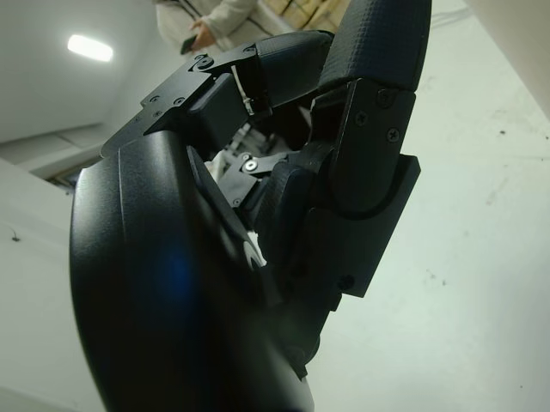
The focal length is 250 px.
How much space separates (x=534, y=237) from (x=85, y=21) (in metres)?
3.289

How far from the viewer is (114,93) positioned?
10.464 feet

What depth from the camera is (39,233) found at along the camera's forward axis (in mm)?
1880

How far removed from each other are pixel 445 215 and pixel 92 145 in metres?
3.763

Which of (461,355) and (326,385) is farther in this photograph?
(326,385)

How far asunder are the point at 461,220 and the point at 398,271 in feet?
0.206

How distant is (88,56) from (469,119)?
132.88 inches

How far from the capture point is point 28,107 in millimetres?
2393

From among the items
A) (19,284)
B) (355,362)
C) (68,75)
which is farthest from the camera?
(68,75)

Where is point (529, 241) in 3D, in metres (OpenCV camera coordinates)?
(0.159, 0.026, 0.152)

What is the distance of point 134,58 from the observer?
120.69 inches

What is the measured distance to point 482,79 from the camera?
252mm

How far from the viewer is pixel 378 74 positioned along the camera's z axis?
2.78 inches

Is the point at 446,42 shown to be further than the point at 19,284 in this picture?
No

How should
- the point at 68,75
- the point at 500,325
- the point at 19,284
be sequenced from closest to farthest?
1. the point at 500,325
2. the point at 19,284
3. the point at 68,75

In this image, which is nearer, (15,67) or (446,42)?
(446,42)

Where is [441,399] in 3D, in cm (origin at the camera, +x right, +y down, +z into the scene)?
(10.1, 11.8, 14.6)

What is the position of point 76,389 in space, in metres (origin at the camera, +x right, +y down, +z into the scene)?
(-1.038, 1.026, 1.339)

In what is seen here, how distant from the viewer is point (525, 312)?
5.36 inches

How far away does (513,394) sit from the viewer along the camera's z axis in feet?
0.398

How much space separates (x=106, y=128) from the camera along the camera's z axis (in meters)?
3.534

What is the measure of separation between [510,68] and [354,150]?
0.275 metres

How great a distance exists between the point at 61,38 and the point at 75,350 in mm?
2546
